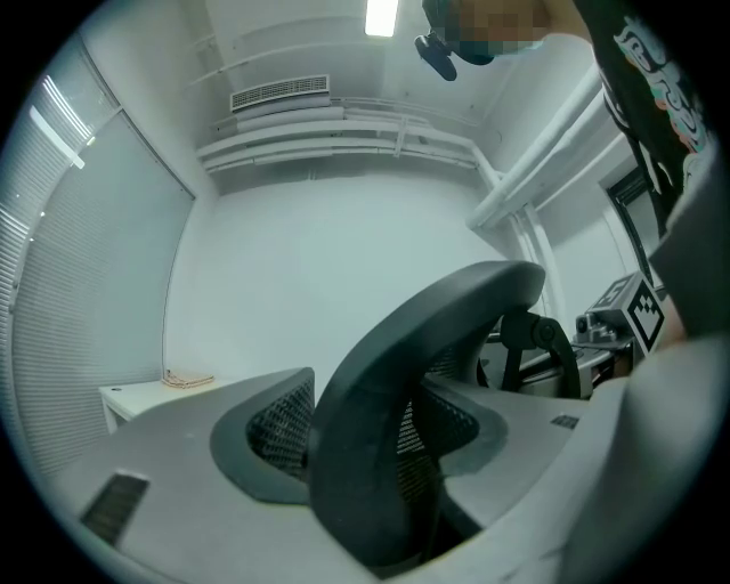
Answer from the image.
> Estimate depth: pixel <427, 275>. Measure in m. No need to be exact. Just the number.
1.4
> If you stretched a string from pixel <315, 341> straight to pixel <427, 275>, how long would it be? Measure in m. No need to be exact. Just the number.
1.0
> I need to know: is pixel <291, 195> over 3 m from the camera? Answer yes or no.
no
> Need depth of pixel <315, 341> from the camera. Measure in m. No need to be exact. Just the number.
1.2
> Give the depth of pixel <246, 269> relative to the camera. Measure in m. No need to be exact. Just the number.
1.3
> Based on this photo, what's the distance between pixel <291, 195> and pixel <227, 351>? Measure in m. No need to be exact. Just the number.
1.5
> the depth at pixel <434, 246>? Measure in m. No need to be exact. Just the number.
1.4
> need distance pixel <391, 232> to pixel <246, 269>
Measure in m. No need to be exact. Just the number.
1.3
